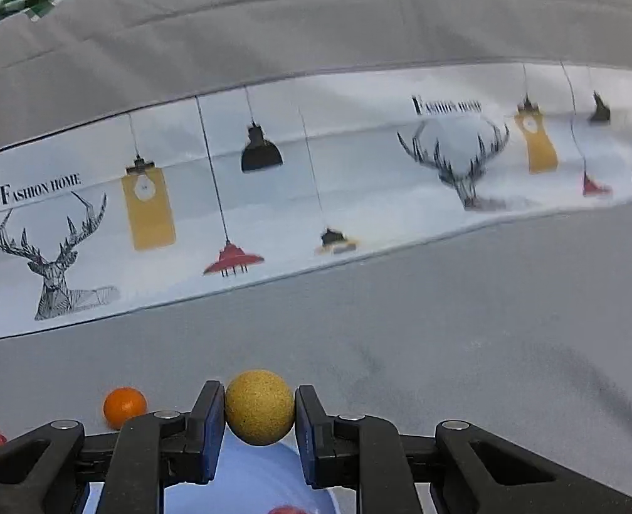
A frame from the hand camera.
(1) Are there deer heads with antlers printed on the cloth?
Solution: Yes, there are.
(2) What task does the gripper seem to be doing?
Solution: Picking up or placing a yellowish ball-shaped object
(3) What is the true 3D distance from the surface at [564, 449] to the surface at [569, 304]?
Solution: 193 mm.
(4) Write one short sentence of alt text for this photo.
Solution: A black gripper holds a round yellowish object above a blue plate on a grey cloth with a printed white band.
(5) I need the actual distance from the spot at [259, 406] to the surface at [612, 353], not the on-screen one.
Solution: 362 mm.
